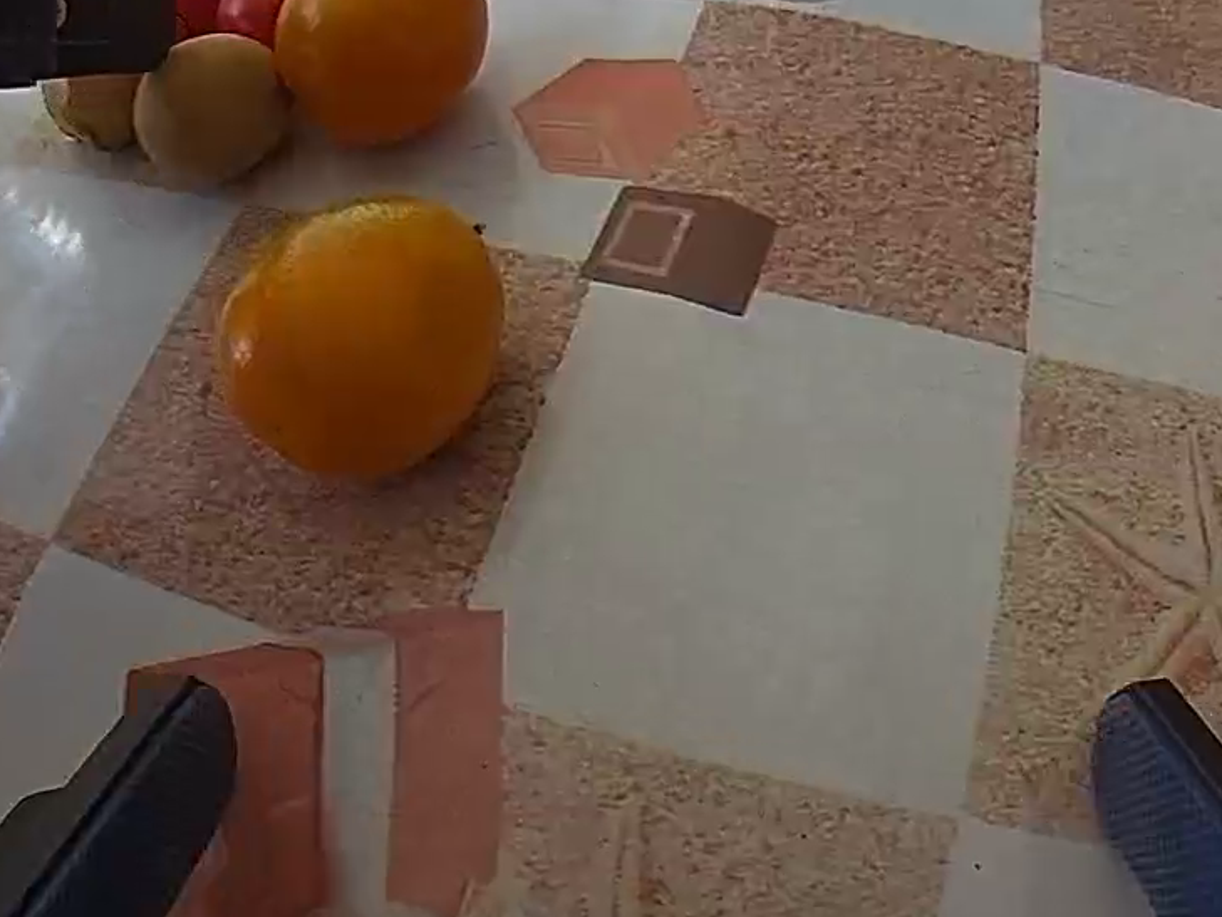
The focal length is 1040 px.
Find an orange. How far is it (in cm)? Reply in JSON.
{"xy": [362, 326], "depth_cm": 11.4}
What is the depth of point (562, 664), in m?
0.12
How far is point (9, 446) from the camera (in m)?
0.14
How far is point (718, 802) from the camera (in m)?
0.11
